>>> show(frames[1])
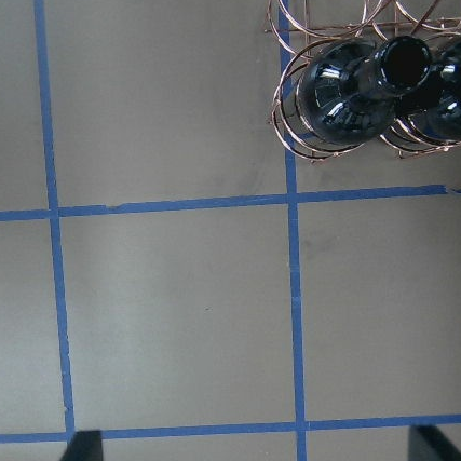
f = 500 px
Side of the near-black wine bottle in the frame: right.
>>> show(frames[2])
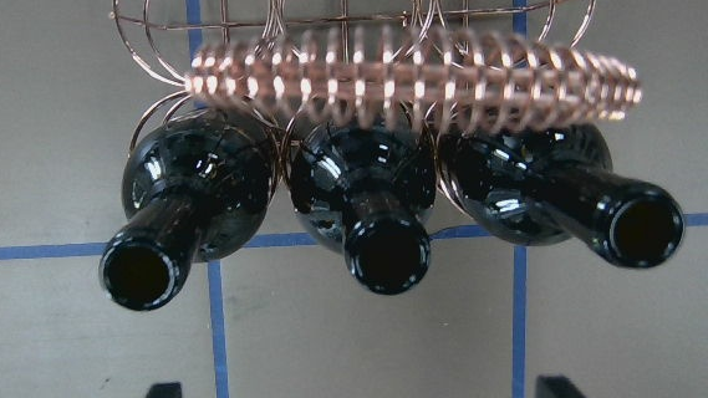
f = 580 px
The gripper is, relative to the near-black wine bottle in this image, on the right.
